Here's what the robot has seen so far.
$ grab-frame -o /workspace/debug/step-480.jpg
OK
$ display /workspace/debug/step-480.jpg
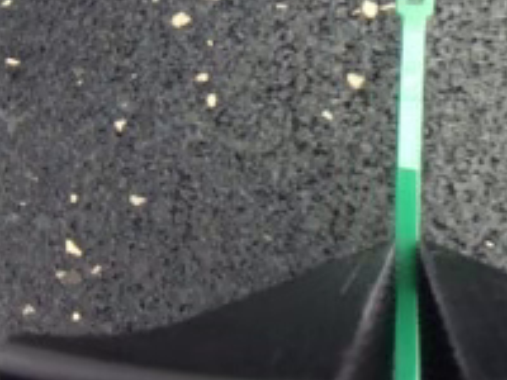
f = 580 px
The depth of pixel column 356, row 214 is 16 cm.
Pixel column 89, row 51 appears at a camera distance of 18 cm.
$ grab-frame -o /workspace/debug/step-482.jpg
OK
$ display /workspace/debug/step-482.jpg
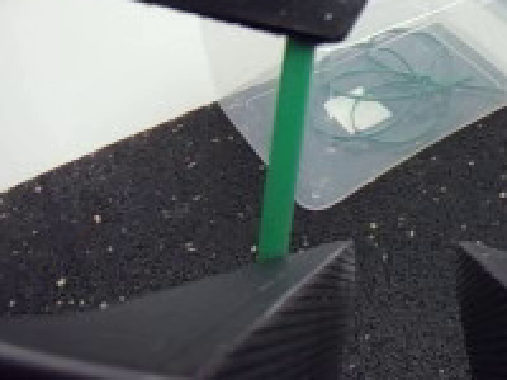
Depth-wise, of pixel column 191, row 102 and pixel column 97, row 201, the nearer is pixel column 97, row 201.
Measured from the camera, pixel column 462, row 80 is 38 cm away.
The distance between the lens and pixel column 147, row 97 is 48 cm.
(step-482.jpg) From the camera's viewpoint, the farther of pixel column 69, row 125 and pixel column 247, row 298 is pixel column 69, row 125.
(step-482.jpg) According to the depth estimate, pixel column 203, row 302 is 7 cm from the camera.
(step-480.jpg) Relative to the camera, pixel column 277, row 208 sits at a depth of 16 cm.
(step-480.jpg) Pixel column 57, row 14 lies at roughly 18 cm from the camera.
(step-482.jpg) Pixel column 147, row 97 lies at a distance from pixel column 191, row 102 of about 4 cm.
